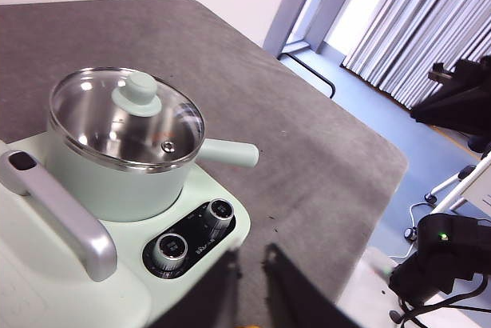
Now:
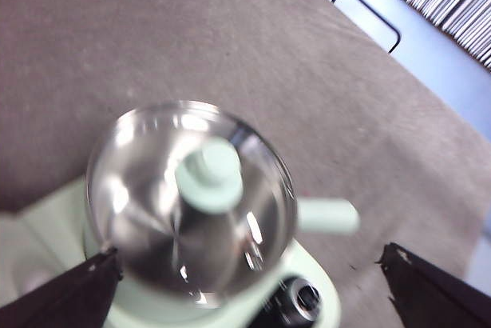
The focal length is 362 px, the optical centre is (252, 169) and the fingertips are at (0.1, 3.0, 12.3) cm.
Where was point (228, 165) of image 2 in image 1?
[150, 85]
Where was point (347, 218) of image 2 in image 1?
[251, 154]
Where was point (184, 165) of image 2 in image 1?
[119, 89]
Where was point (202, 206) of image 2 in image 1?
[129, 111]
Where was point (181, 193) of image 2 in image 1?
[116, 104]
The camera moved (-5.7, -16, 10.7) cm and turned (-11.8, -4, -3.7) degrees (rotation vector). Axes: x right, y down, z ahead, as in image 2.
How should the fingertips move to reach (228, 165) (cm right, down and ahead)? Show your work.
In image 1: (150, 85)
Lens distortion: small
With the camera's turn undone = (150, 85) rotated by (11.8, 4, 3.7) degrees = (179, -3)
Parallax in y = -3 - 165 = -168 px
Pixels from centre = -3 - 169 = -172 px
Depth = (focal length * move down - pixels from centre * move ahead) / parallax = (362 * (-16) - (-172) * 10.7) / (-168) = (-5792 - (-1840.4)) / (-168) = -3951.6 / (-168) = 23.5 cm
Right of the camera = (x - centre x) * depth / focal length = (228 - 252) * 23.5 / 362 = -1.6 cm
Down from the camera = (y - centre y) * depth / focal length = (165 - 169) * 23.5 / 362 = -0.3 cm
Offset = (right, down, depth) - fingertips = (-1.6, -0.3, 23.5) - (0.1, 3.0, 12.3) = (-1.7, -3.3, 11.2) cm
Between the fingers? no
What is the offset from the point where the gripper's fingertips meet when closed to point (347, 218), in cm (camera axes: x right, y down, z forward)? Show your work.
In image 1: (251, 154)
Lens distortion: small
With the camera's turn undone = (251, 154) rotated by (11.8, 4, 3.7) degrees = (280, 78)
Parallax in y = 78 - 218 = -140 px
Pixels from centre = 78 - 169 = -91 px
Depth = (focal length * move down - pixels from centre * move ahead) / parallax = (362 * (-16) - (-91) * 10.7) / (-140) = (-5792 - (-973.7)) / (-140) = -4818.3 / (-140) = 34.4 cm
Right of the camera = (x - centre x) * depth / focal length = (347 - 252) * 34.4 / 362 = 9.0 cm
Down from the camera = (y - centre y) * depth / focal length = (218 - 169) * 34.4 / 362 = 4.7 cm
Offset = (right, down, depth) - fingertips = (9.0, 4.7, 34.4) - (0.1, 3.0, 12.3) = (8.9, 1.7, 22.1) cm
Between the fingers? no
